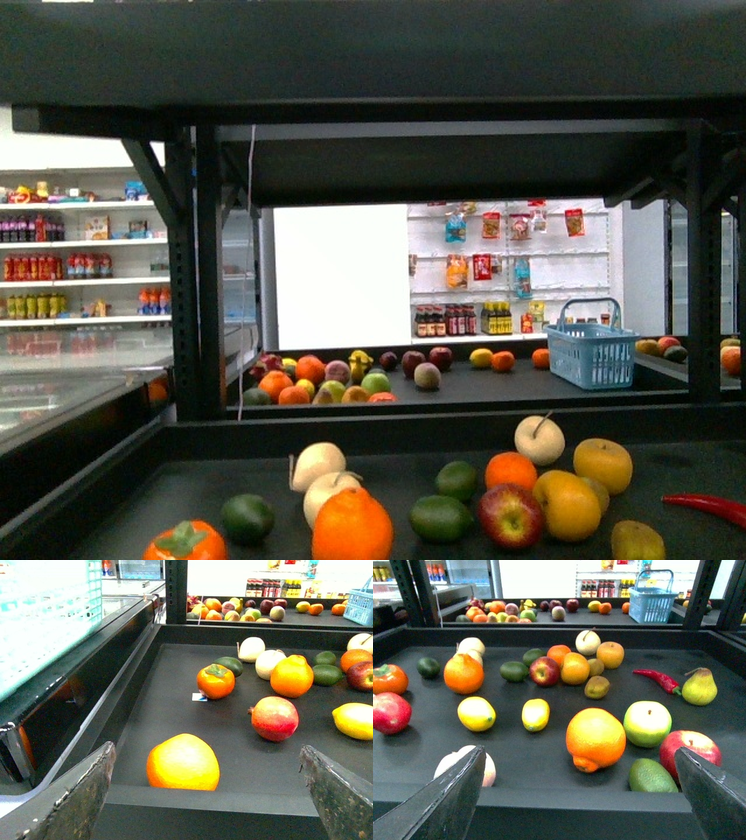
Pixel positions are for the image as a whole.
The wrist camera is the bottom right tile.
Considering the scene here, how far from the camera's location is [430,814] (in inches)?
2.52

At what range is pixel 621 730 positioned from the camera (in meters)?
0.373

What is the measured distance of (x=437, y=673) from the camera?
2.295 ft

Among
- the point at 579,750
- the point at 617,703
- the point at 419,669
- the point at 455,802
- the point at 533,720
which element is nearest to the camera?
the point at 455,802

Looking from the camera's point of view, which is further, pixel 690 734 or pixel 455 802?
pixel 690 734

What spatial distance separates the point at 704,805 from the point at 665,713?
0.369 m

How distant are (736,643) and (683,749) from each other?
88.9cm

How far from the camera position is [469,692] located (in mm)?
609

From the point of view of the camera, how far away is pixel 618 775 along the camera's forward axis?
374mm

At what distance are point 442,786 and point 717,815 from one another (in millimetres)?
91

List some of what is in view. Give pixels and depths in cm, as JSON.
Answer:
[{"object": "rounder lemon", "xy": [475, 714], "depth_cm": 45.3}, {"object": "black shelf", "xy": [547, 758], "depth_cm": 41.6}, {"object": "slimmer lemon", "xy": [535, 714], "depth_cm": 47.4}]

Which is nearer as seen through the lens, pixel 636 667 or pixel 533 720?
pixel 533 720

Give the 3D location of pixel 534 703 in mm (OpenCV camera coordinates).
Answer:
(-53, 1, 501)

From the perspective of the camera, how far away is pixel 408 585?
2.974 ft

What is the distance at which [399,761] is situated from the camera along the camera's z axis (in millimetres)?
411

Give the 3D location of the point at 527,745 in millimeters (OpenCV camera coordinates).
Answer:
(-61, 82, 449)

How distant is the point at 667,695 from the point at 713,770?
583 millimetres

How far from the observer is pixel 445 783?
7.3 centimetres
